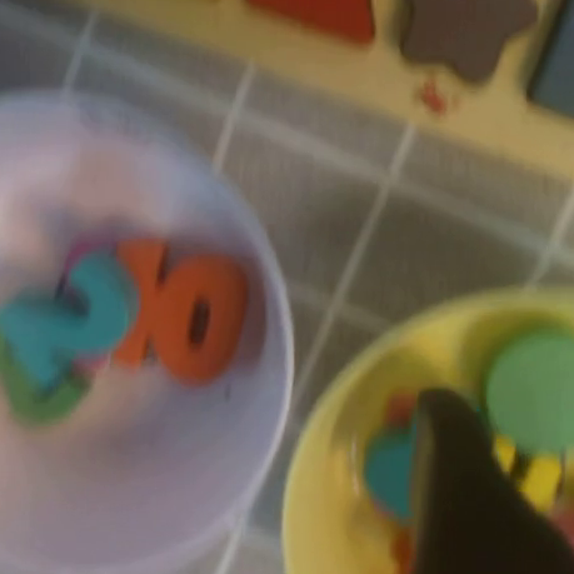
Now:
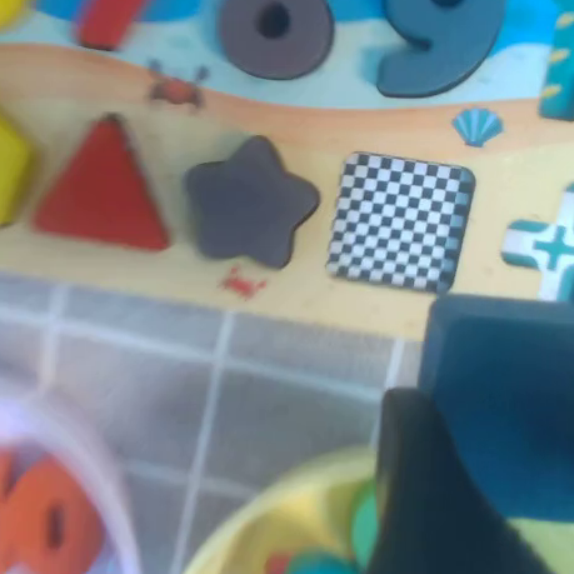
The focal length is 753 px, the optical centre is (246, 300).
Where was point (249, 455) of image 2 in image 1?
[391, 283]
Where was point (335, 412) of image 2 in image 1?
[490, 253]
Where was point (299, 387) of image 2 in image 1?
[458, 222]
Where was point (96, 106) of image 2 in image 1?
out of view
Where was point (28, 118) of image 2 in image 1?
out of view
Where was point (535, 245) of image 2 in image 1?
out of view
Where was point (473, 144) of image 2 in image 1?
out of view
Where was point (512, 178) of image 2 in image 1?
out of view
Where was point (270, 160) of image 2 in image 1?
out of view
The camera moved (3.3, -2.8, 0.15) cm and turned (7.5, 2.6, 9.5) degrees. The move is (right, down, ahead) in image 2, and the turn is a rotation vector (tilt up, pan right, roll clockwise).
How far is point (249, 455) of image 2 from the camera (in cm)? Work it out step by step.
Same point in image 1: (391, 283)
Lens distortion: small
With the camera's turn undone = (391, 283) rotated by (-7.5, -2.6, -9.5) degrees = (360, 360)
Disparity in x = 360 − 249 = 111 px
Pixels from centre = 360 − 246 = 114 px
Depth = (focal length × move right − pixels from centre × move ahead) ÷ disparity = (753 × 3.3 − 114 × 0.15) ÷ 111 = (2484.9 − 17.1) ÷ 111 = 2467.8 ÷ 111 = 22.2 cm
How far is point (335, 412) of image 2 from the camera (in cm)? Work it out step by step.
Same point in image 1: (490, 253)
Lens distortion: small
With the camera's turn undone = (490, 253) rotated by (-7.5, -2.6, -9.5) degrees = (449, 315)
Disparity in x = 449 − 335 = 114 px
Pixels from centre = 449 − 246 = 203 px
Depth = (focal length × move right − pixels from centre × move ahead) ÷ disparity = (753 × 3.3 − 203 × 0.15) ÷ 114 = (2484.9 − 30.45) ÷ 114 = 2454.45 ÷ 114 = 21.5 cm
